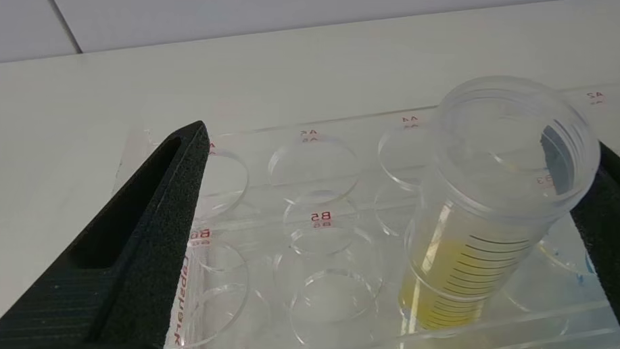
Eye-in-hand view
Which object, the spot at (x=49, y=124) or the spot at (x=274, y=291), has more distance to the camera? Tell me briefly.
Farther: the spot at (x=49, y=124)
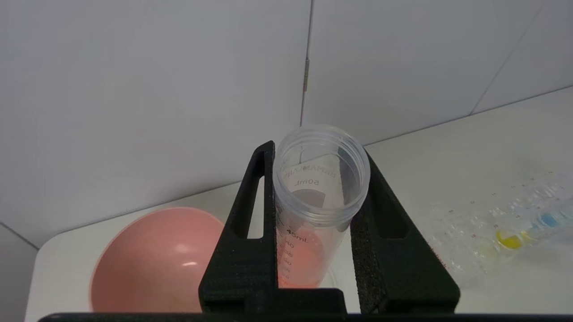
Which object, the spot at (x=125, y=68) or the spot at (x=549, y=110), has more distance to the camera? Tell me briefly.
Farther: the spot at (x=549, y=110)
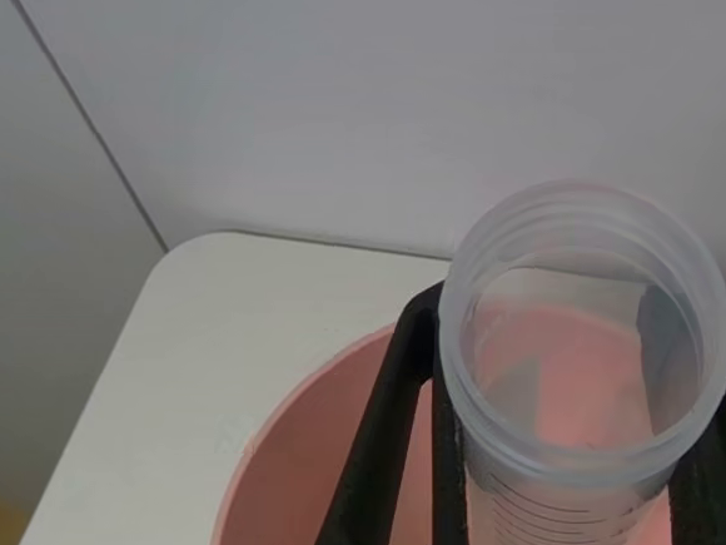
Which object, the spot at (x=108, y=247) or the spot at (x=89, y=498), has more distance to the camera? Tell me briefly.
Farther: the spot at (x=108, y=247)
